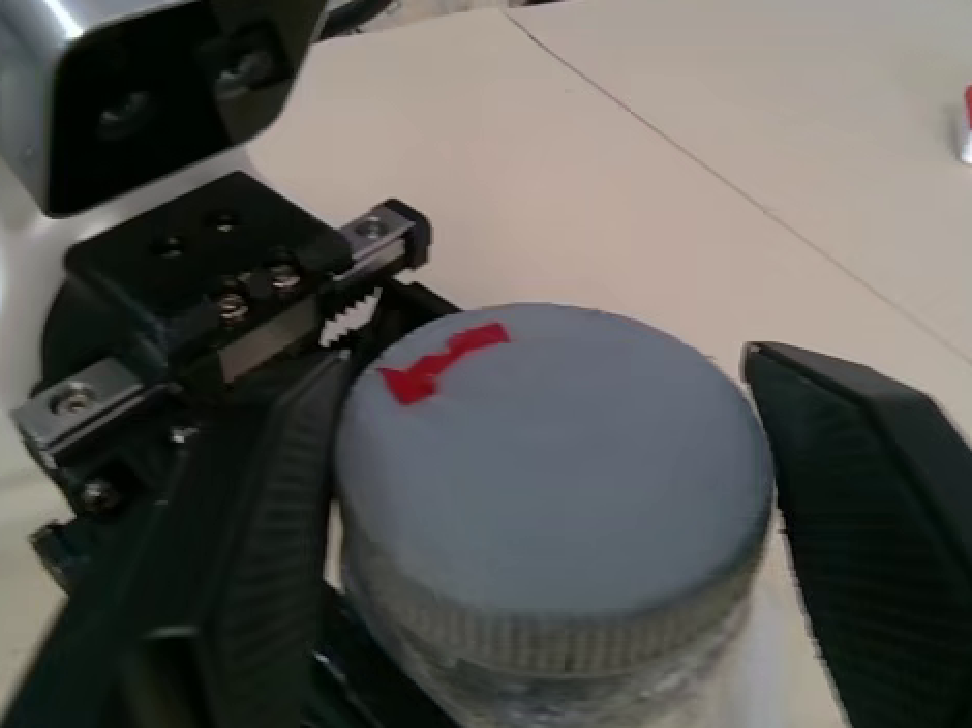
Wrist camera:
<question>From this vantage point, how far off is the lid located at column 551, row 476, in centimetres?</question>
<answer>~8.5 centimetres</answer>
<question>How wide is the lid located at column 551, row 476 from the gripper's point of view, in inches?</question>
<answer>~1.8 inches</answer>
